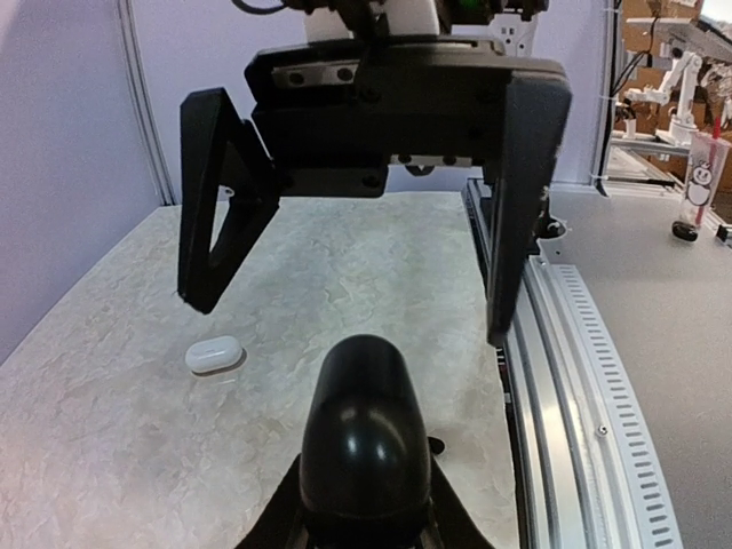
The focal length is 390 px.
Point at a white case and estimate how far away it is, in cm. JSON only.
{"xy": [215, 356], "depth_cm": 39.9}
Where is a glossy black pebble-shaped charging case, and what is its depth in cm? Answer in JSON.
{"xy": [366, 435], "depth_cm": 6.4}
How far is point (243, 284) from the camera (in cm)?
54.4
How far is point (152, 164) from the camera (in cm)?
84.6
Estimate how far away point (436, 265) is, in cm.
54.4
